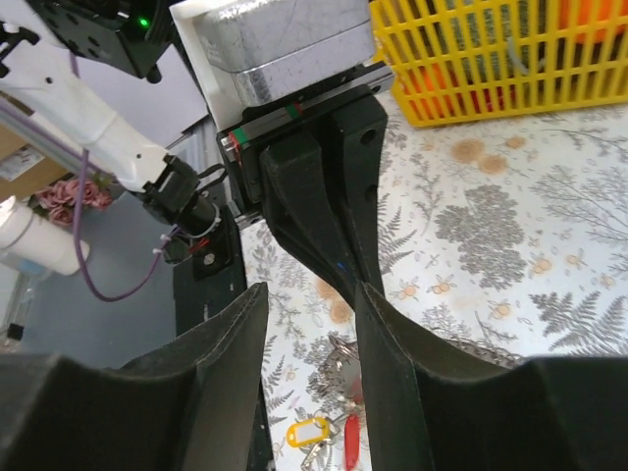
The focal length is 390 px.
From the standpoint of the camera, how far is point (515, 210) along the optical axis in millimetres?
413

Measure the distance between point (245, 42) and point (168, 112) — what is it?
80.3 centimetres

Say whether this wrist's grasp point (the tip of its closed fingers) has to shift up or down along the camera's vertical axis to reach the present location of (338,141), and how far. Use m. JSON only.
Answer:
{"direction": "up", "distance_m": 0.059}

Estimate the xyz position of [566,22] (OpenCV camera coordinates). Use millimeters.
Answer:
(230, -198, 347)

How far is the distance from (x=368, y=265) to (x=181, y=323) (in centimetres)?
43.5

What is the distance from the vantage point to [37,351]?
0.692 meters

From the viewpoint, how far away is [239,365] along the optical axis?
9.1 cm

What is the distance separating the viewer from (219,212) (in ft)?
2.091

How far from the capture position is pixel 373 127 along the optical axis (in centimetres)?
15.4

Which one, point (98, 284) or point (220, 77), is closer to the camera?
point (220, 77)

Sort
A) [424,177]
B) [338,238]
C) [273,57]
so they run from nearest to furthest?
[273,57]
[338,238]
[424,177]

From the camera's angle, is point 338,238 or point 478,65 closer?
point 338,238

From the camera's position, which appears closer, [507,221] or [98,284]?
[507,221]

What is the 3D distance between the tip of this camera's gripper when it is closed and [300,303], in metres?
0.334

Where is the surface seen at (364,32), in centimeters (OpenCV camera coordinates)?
(1.4, -5.6, 10.4)

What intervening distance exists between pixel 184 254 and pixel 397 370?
1.982 feet

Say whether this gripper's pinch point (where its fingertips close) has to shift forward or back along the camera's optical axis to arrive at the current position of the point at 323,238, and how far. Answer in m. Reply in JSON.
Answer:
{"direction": "forward", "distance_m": 0.034}

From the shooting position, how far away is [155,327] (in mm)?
579

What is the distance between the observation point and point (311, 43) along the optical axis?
10.0 cm

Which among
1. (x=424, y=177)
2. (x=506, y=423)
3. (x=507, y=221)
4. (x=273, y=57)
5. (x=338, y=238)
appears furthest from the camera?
(x=424, y=177)

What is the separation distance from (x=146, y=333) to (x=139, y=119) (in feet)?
1.527

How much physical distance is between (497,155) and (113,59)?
412mm

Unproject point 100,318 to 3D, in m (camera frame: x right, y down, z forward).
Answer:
(-0.366, 0.135, 0.655)

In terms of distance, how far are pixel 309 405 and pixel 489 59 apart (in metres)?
0.411

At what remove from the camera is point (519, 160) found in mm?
442

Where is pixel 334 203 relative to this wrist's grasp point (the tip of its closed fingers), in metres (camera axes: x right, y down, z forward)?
(0.011, -0.036, 0.034)

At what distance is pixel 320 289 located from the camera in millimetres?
475
